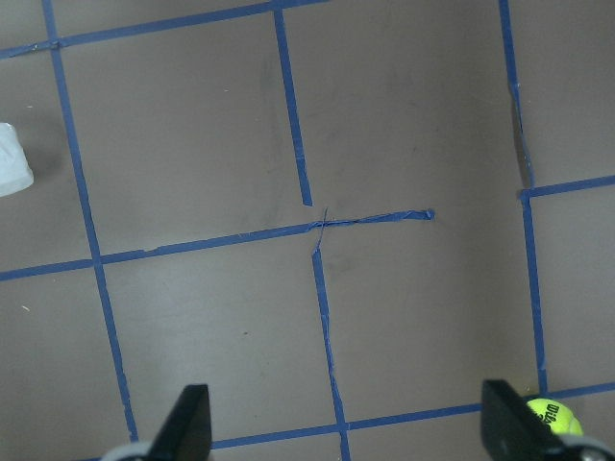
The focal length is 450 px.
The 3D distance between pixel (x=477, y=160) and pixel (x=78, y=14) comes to 46 cm.
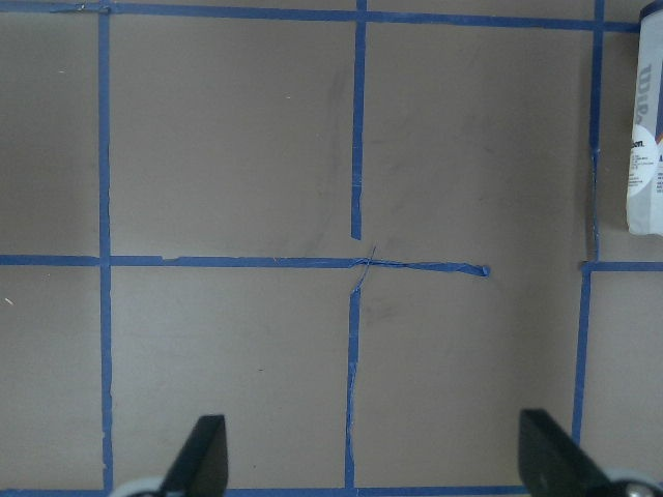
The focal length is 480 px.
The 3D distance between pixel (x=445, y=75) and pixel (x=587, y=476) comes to 43 cm.
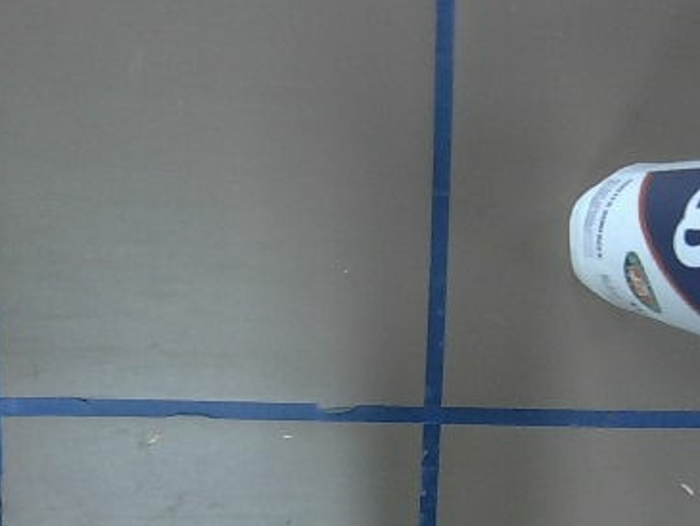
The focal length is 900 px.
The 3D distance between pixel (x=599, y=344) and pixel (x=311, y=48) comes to 22 cm.
